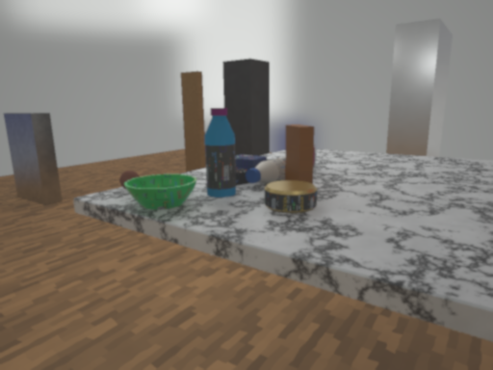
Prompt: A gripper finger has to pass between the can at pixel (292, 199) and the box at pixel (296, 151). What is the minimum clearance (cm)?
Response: 4.9

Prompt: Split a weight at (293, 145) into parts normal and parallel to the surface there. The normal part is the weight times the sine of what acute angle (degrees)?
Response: 0

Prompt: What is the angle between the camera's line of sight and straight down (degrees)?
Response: 77

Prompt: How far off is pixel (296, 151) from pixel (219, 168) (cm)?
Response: 15.1

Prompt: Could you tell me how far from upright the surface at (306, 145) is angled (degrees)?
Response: 0

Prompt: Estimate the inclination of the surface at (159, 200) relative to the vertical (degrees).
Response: 35

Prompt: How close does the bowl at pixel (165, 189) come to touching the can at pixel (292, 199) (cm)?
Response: 11.5

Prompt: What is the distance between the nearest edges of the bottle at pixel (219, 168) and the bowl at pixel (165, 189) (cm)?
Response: 2.9

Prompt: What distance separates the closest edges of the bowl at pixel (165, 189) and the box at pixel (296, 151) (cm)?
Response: 19.1

